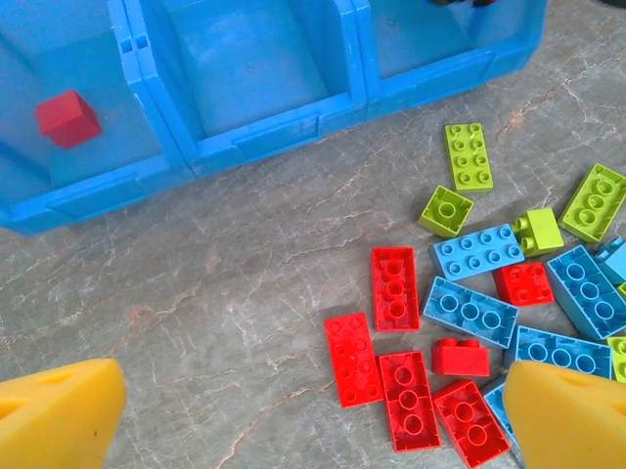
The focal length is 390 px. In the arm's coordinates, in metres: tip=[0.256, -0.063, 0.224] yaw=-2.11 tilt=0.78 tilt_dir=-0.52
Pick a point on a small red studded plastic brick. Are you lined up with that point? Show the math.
Small red studded plastic brick: pixel (470, 424)
Where the gripper would land if lowered vertically: (323, 369)
Error right in the picture ≈ 0.101 m
Error up in the picture ≈ -0.036 m
Picture right, in the arm's axes = (cos(yaw), sin(yaw)) = (cos(-2.11), sin(-2.11)) = (-0.513, -0.858)
Picture up, in the arm's axes = (-sin(yaw), cos(yaw)) = (0.858, -0.513)
Move = error right × picture right + error up × picture up = 0.101 × (-0.513, -0.858) + (-0.036) × (0.858, -0.513) = (-0.083, -0.068) m
Target = tip + move = (0.256, -0.063) + (-0.083, -0.068) = (0.173, -0.131) m
Distance to move = √((-0.083)² + (-0.068)²) = 0.107 m
Lined up (within 0.02 m)? 0.107 ≥ 0.02, so no
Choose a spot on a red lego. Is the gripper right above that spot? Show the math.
Red lego: pixel (394, 277)
Where the gripper would land if lowered vertically: (323, 369)
Error right in the picture ≈ 0.056 m
Error up in the picture ≈ 0.068 m
Picture right, in the arm's axes = (cos(yaw), sin(yaw)) = (cos(-2.11), sin(-2.11)) = (-0.513, -0.858)
Picture up, in the arm's axes = (-sin(yaw), cos(yaw)) = (0.858, -0.513)
Move = error right × picture right + error up × picture up = 0.056 × (-0.513, -0.858) + 0.068 × (0.858, -0.513) = (0.030, -0.083) m
Target = tip + move = (0.256, -0.063) + (0.030, -0.083) = (0.286, -0.146) m
Distance to move = √(0.030² + (-0.083)²) = 0.088 m
Lined up (within 0.02 m)? 0.088 ≥ 0.02, so no
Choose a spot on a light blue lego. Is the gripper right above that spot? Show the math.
Light blue lego: pixel (487, 249)
Where the gripper would land if lowered vertically: (323, 369)
Error right in the picture ≈ 0.131 m
Error up in the picture ≈ 0.089 m
Picture right, in the arm's axes = (cos(yaw), sin(yaw)) = (cos(-2.11), sin(-2.11)) = (-0.513, -0.858)
Picture up, in the arm's axes = (-sin(yaw), cos(yaw)) = (0.858, -0.513)
Move = error right × picture right + error up × picture up = 0.131 × (-0.513, -0.858) + 0.089 × (0.858, -0.513) = (0.009, -0.158) m
Target = tip + move = (0.256, -0.063) + (0.009, -0.158) = (0.265, -0.221) m
Distance to move = √(0.009² + (-0.158)²) = 0.158 m
Lined up (within 0.02 m)? 0.158 ≥ 0.02, so no
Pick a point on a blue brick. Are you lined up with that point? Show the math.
Blue brick: pixel (460, 308)
Where the gripper would land if lowered vertically: (323, 369)
Error right in the picture ≈ 0.104 m
Error up in the picture ≈ 0.044 m
Picture right, in the arm's axes = (cos(yaw), sin(yaw)) = (cos(-2.11), sin(-2.11)) = (-0.513, -0.858)
Picture up, in the arm's axes = (-sin(yaw), cos(yaw)) = (0.858, -0.513)
Move = error right × picture right + error up × picture up = 0.104 × (-0.513, -0.858) + 0.044 × (0.858, -0.513) = (-0.016, -0.112) m
Target = tip + move = (0.256, -0.063) + (-0.016, -0.112) = (0.240, -0.175) m
Distance to move = √((-0.016)² + (-0.112)²) = 0.113 m
Lined up (within 0.02 m)? 0.113 ≥ 0.02, so no
